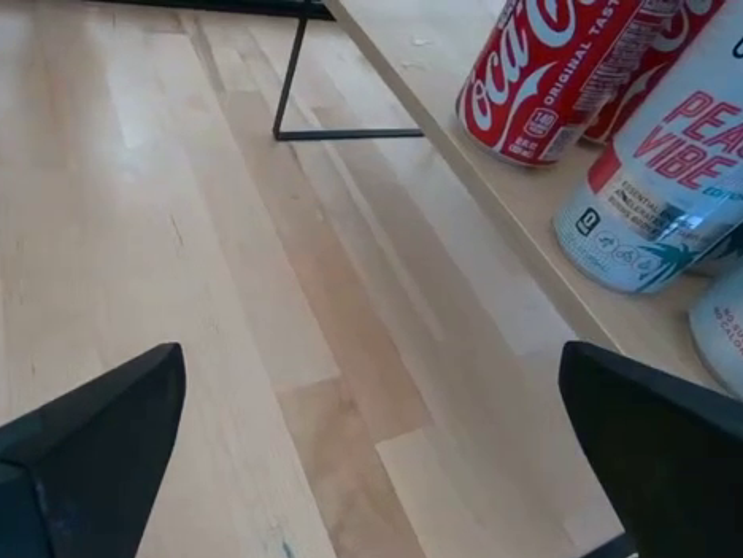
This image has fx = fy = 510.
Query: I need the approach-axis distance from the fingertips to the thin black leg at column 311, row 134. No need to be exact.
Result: approx. 42 cm
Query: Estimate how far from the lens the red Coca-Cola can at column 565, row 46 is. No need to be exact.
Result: approx. 22 cm
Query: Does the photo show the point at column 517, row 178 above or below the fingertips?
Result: above
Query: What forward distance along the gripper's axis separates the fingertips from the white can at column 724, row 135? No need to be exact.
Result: approx. 8 cm
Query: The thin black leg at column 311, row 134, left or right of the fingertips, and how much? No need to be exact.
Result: left 2 cm
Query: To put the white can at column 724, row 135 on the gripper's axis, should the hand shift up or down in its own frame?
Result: up
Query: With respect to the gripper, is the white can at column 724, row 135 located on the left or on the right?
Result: right
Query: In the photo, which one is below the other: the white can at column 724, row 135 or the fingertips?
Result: the fingertips
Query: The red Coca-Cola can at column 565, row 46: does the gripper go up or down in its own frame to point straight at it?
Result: up
